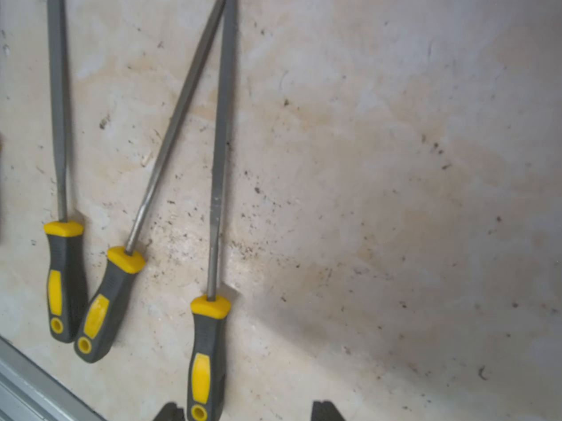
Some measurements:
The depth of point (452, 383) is 112 millimeters.
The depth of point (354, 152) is 108 millimeters.
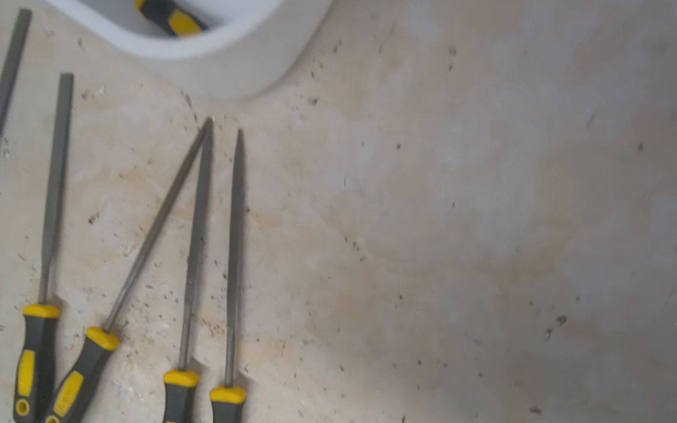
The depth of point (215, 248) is 188 millimeters.
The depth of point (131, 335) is 184 millimeters.
